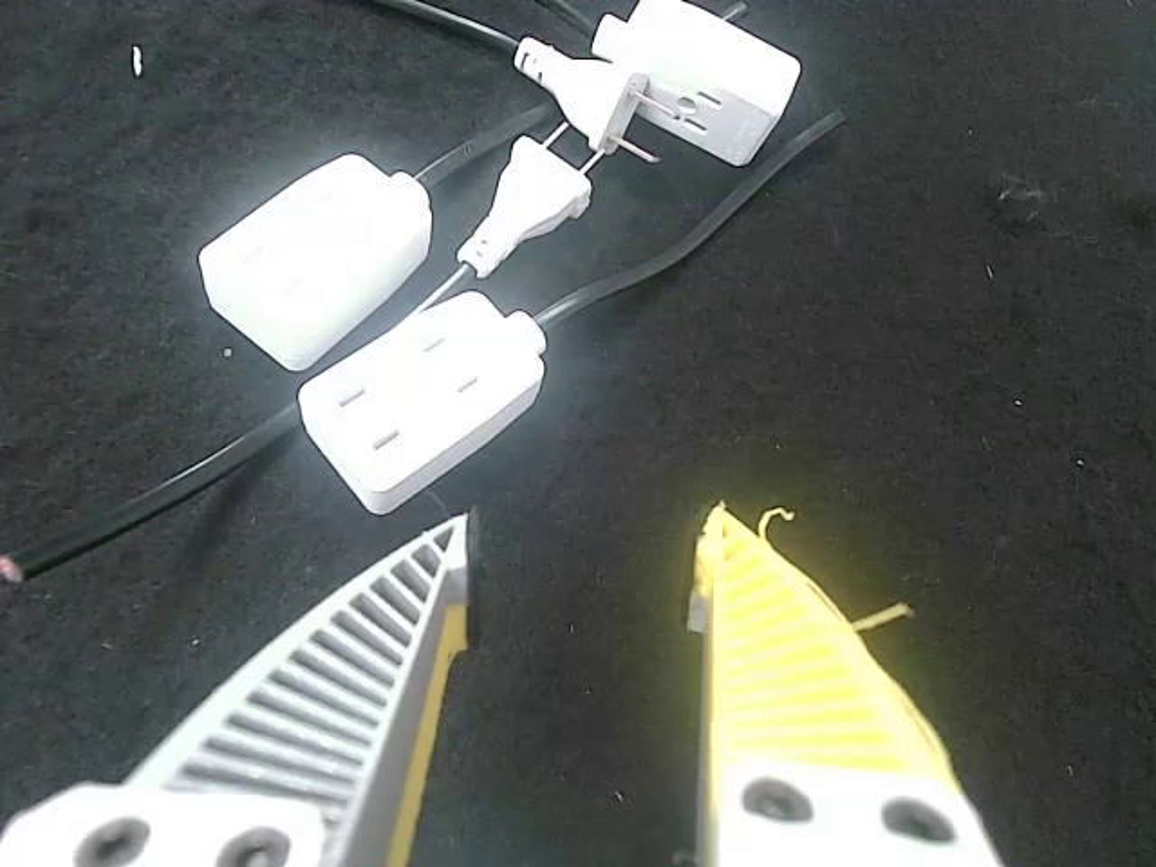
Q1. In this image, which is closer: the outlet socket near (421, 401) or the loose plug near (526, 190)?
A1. Should be the outlet socket.

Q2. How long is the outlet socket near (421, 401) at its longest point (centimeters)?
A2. Around 5.7cm, longest side.

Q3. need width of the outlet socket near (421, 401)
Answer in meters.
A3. Somewhere near 0.032m.

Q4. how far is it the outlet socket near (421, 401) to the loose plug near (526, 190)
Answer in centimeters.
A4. About 6.9cm apart.

